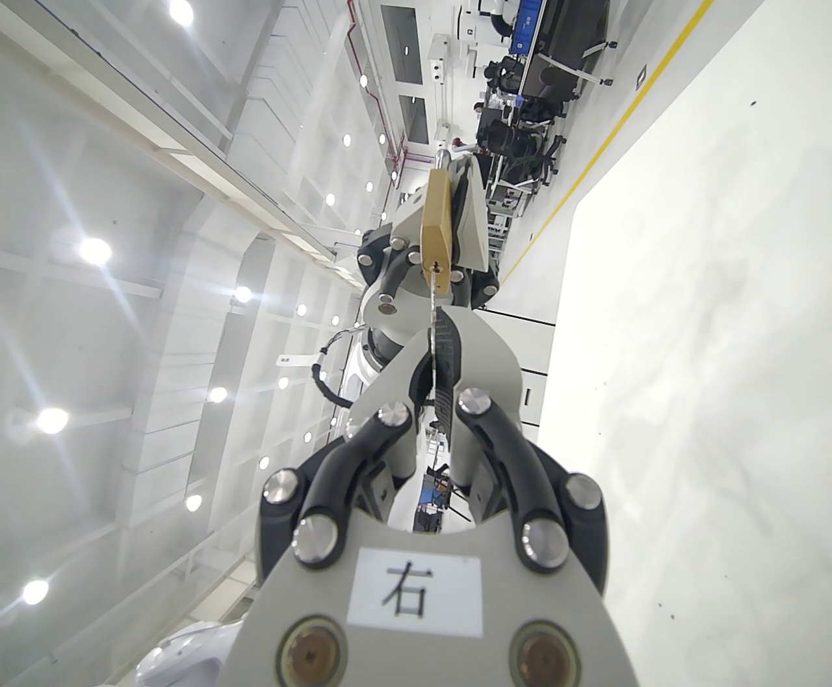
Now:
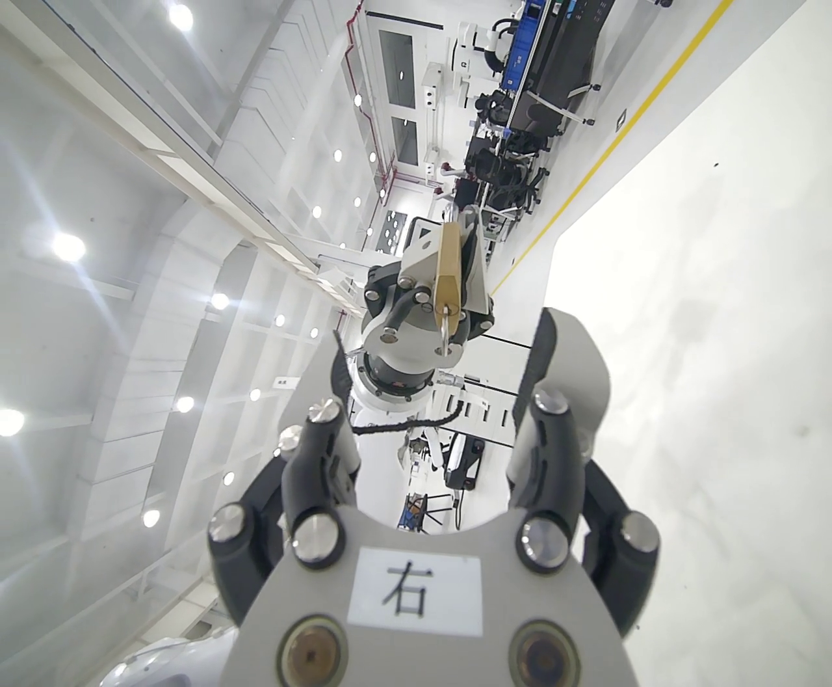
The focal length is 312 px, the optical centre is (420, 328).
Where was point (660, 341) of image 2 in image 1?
[690, 307]
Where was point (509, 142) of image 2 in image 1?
[522, 111]
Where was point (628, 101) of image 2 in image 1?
[648, 56]
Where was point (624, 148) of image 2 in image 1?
[647, 106]
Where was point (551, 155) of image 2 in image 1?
[567, 121]
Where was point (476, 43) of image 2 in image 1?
[481, 7]
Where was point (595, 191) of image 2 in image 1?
[617, 155]
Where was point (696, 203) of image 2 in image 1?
[726, 153]
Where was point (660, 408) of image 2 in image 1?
[691, 380]
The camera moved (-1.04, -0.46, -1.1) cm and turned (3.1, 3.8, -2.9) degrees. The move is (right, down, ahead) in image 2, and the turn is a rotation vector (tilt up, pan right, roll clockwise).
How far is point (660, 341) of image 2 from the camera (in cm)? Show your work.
Same point in image 1: (690, 307)
Lens distortion: too large to triangulate
Depth by eye: about 29.8 cm
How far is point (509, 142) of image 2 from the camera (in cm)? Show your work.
Same point in image 1: (522, 111)
Lens distortion: small
Without the rotation = (522, 111) rotated by (-3.1, -3.8, 2.9) degrees = (506, 144)
Shift in x = 506 - 509 = -3 px, too small to triangulate
Depth by eye: about 426.9 cm
